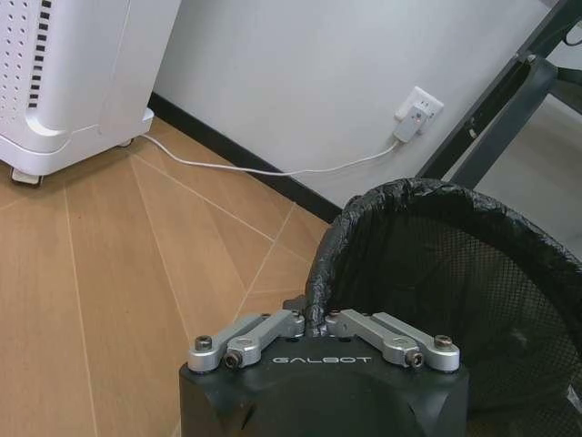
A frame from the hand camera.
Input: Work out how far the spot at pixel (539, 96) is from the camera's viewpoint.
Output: 0.580 metres
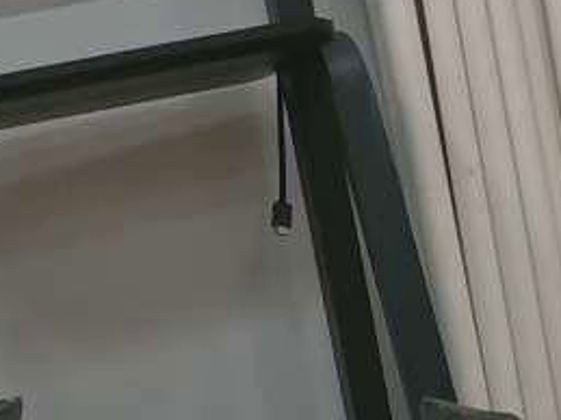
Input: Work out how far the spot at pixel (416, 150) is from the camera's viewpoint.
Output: 0.912 metres
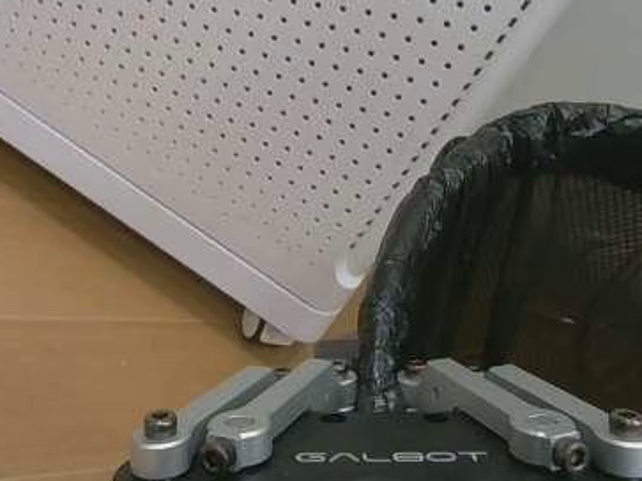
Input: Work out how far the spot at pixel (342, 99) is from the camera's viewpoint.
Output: 0.530 metres
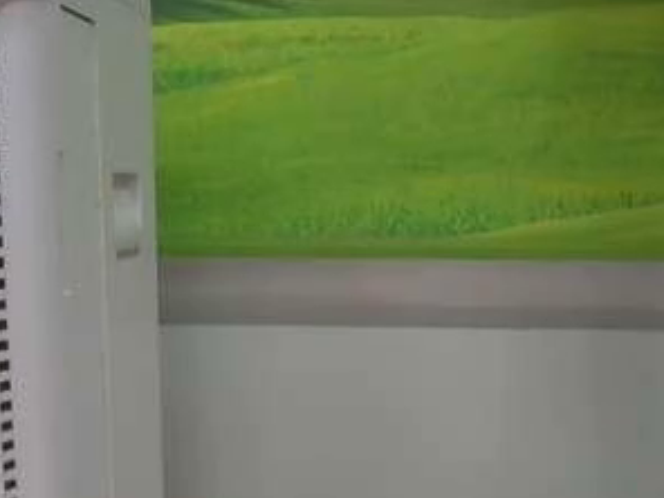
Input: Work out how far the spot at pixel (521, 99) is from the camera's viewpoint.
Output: 1.048 metres
